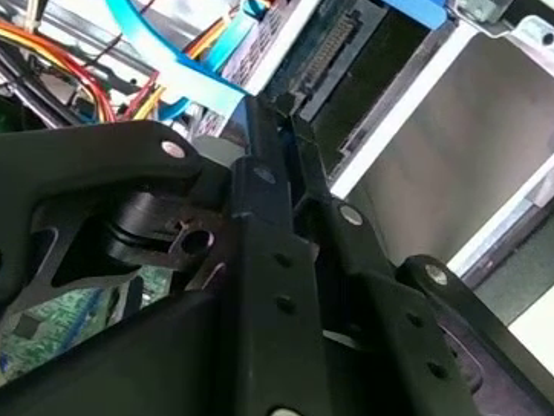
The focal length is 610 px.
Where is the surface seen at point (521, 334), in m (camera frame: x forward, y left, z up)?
(0.440, -0.169, -0.087)

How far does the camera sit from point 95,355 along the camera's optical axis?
0.236ft

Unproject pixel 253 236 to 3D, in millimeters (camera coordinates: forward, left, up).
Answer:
(96, 4, -4)

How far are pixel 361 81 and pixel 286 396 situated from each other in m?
0.119

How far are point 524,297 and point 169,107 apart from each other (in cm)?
16.2

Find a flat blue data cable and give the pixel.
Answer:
[173, 68]

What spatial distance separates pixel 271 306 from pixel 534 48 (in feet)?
0.390

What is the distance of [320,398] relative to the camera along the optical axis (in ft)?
0.236

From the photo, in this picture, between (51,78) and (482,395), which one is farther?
(51,78)

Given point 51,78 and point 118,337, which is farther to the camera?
point 51,78

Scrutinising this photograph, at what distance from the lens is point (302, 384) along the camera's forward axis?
0.237 ft

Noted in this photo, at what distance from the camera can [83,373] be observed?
6.9 centimetres

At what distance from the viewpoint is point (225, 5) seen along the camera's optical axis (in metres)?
0.308

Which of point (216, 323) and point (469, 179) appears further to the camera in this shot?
point (469, 179)

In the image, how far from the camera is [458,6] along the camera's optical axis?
0.160 metres

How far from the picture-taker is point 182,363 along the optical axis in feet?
0.253

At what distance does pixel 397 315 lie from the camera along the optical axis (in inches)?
3.75

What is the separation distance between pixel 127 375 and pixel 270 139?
0.250 feet
